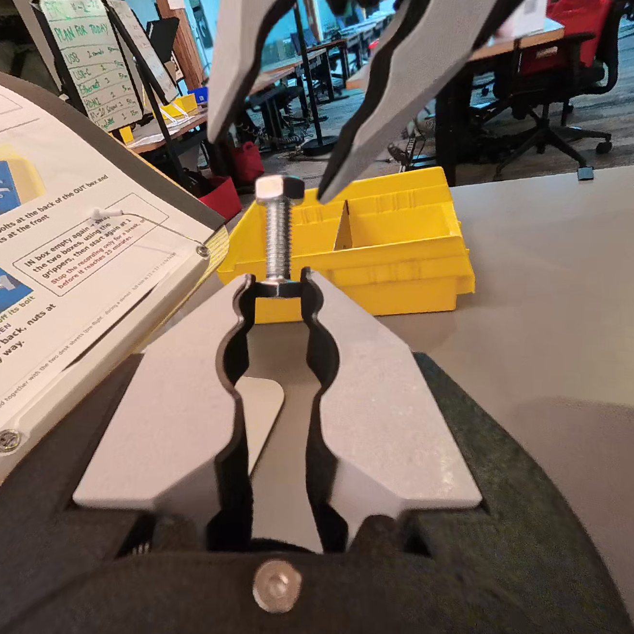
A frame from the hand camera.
[request] distance from camera to the point at (99, 232)?
[reply] 0.294 m
[request] What is the true 3D distance from the point at (150, 252) to the point at (542, 528)?
[reply] 0.309 m
[request] In three-dimensional space, how far apart are the point at (99, 232) and the point at (90, 89)?
[reply] 1.057 m
[request] What's the camera's distance to the point at (585, 133)?
[reply] 2.376 m
[request] How much distance separates the camera from the point at (532, 137)?
[reply] 2.382 m
